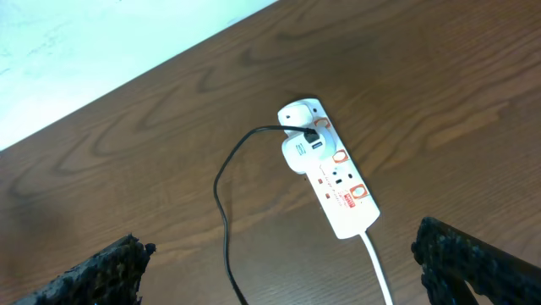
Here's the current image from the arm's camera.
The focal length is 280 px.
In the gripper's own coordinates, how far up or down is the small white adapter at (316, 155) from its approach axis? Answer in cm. 8.4 down
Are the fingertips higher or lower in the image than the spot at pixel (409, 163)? lower
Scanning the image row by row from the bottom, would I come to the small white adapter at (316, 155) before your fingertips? no
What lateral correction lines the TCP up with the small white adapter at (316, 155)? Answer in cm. 6.2 right
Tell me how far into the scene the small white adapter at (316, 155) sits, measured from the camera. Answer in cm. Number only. 36.3
